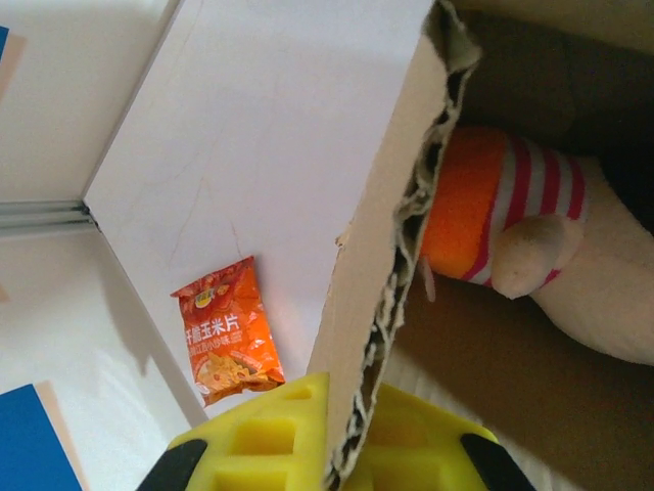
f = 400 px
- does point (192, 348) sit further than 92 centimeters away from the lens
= no
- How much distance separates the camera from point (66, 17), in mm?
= 410
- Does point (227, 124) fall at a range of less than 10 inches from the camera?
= no
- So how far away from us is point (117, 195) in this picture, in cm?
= 55.3
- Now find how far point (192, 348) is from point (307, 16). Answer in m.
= 0.351
